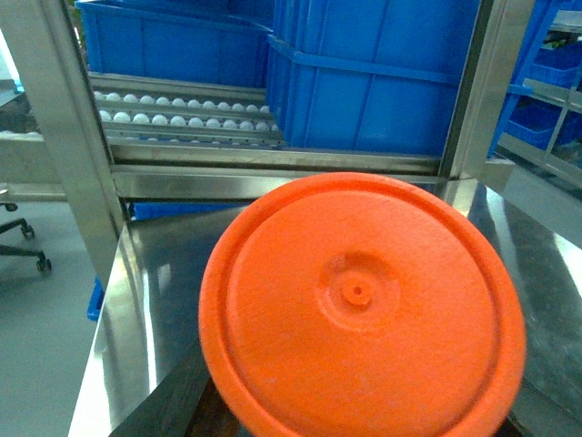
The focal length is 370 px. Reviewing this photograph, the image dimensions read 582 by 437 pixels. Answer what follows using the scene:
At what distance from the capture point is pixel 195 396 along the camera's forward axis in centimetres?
6.4

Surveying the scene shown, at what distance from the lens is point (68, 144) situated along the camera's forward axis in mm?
481

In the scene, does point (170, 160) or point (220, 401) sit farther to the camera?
point (170, 160)

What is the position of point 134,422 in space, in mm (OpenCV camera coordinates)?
(-28, 33, 61)

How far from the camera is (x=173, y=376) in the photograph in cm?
7.0

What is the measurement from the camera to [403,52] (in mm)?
628

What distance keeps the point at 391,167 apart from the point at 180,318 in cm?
47.0

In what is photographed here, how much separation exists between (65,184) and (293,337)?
55.6 cm

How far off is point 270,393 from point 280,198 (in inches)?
1.32

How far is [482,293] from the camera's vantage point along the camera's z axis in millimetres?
64

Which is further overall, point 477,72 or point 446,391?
point 477,72

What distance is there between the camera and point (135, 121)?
74.8 centimetres

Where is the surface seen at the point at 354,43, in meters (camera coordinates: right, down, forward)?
(0.092, -0.304, 0.606)

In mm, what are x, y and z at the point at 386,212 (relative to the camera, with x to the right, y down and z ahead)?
(16, -3, 66)

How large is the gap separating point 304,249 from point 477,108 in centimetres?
65.5

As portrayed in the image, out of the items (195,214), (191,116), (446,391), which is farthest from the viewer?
(191,116)

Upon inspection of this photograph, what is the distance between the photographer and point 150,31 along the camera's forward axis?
920 millimetres

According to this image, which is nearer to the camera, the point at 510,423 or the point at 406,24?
the point at 510,423

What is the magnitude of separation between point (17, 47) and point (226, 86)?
0.64 metres

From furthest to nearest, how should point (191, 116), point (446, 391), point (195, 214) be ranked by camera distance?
1. point (191, 116)
2. point (195, 214)
3. point (446, 391)

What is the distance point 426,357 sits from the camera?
0.06m

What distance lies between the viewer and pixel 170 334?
373mm
